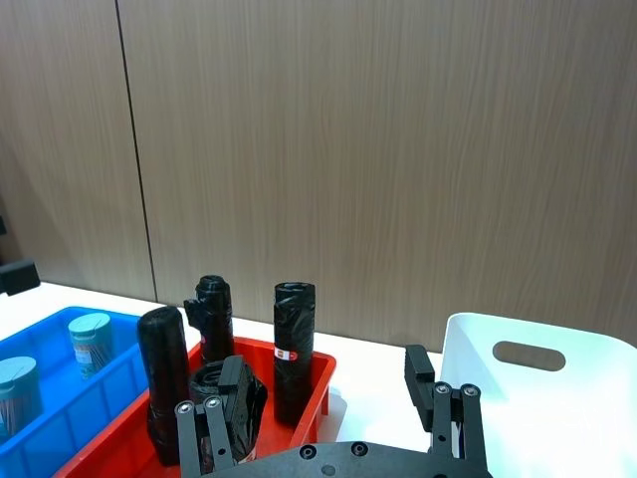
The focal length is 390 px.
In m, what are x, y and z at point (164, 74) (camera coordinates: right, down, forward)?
(-0.235, -0.256, 0.603)

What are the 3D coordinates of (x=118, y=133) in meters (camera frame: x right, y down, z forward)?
(-0.336, -0.179, 0.661)

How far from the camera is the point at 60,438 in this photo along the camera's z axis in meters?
0.390

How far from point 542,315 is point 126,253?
2.293 feet

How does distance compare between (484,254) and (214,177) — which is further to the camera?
(214,177)

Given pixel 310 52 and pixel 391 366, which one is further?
pixel 391 366

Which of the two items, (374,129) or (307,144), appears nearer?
(374,129)

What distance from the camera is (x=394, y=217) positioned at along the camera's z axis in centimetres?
55.5

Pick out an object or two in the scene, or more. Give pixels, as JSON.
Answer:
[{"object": "clear grey-lidded swab tub", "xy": [90, 340]}]

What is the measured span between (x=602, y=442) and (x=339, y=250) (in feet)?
1.272

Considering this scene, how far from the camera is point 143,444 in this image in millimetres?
400

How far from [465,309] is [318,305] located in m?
0.228

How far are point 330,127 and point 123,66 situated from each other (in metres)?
0.357

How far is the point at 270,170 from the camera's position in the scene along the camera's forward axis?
1.955ft

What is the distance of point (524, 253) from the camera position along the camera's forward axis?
51.0cm

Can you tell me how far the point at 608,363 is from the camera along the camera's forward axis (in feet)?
1.398

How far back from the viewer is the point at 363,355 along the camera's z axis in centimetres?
59.8

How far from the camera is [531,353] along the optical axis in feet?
1.824
